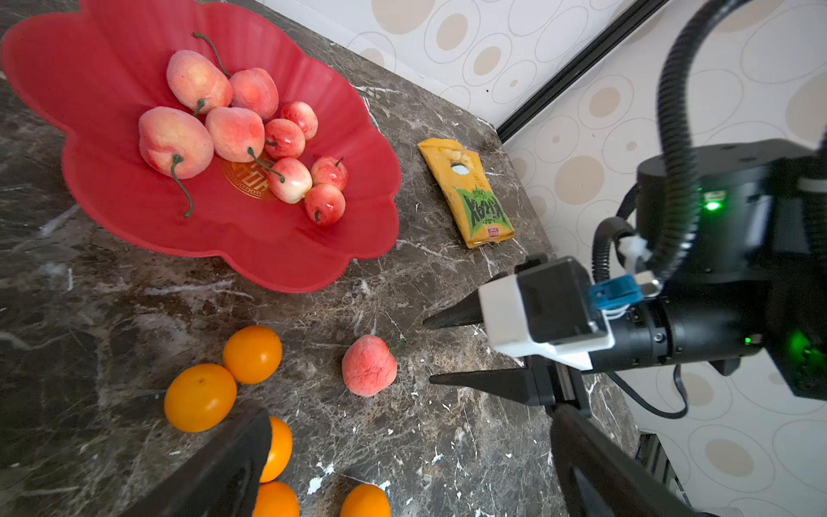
Q: Side of the gold round seal at pixel 241,178 with respect to the end effector: left or right?
A: left
Q: How big is the sideways gap from the hand to the red fruit bowl at pixel 112,66, and which way?
A: left 19.5cm
Q: Do we move right or left to line up with the yellow-green snack bag at pixel 465,191?
A: right
Q: how far forward along the tool axis is the red fruit bowl at pixel 112,66 relative to the finger tips
A: approx. 16.1cm
Q: Along the line the hand is pointing, how far ahead of the fingertips does the yellow-green snack bag at pixel 465,191 lie?
A: approx. 38.5cm
